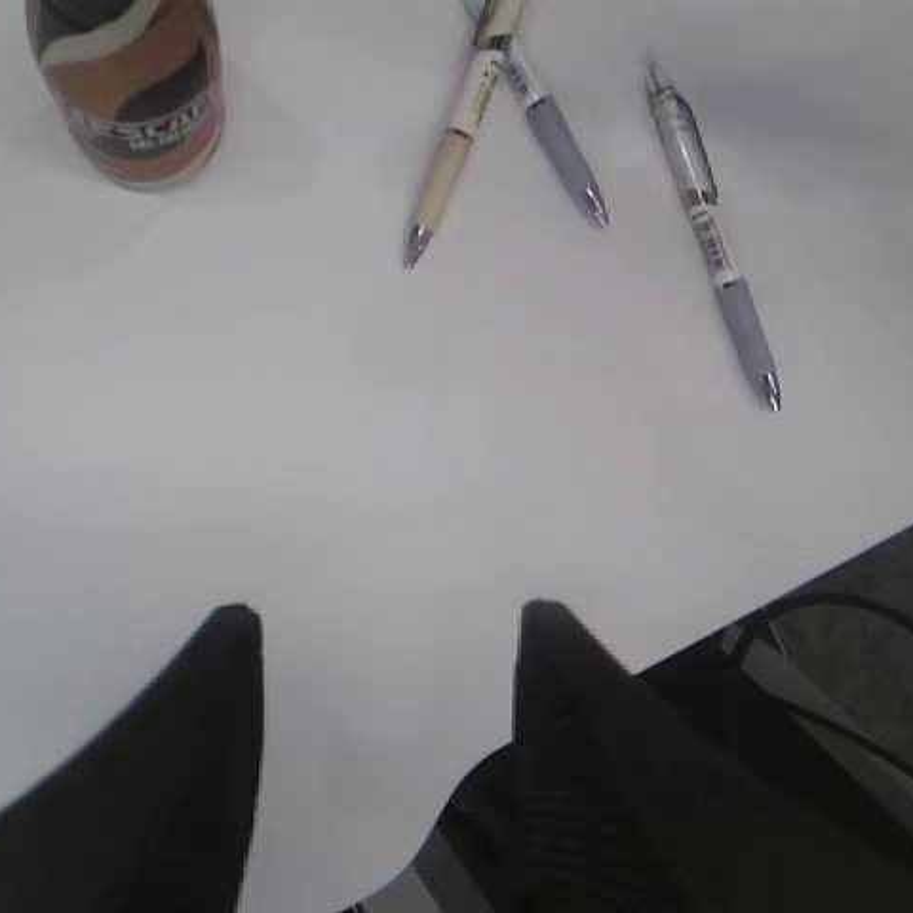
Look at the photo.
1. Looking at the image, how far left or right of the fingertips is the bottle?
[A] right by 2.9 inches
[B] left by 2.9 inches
[B]
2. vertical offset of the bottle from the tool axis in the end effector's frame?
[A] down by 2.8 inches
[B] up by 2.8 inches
[B]
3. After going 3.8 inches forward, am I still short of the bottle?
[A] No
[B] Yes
[B]
